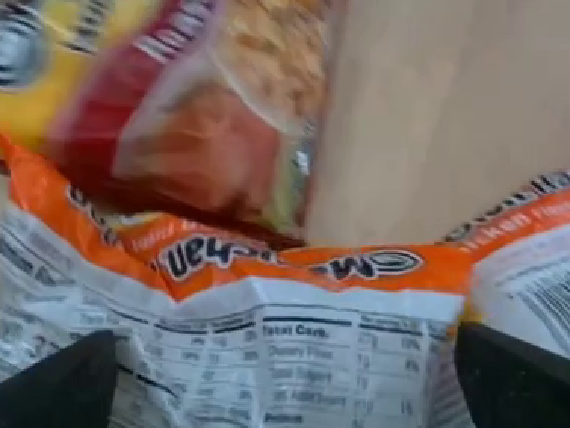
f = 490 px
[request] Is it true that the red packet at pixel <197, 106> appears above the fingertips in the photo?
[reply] yes
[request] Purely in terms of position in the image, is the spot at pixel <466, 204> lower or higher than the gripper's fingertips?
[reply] higher
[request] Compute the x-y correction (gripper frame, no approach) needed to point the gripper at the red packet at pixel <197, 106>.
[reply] 23 millimeters left, 50 millimeters up
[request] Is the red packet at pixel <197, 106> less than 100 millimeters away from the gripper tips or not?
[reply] yes
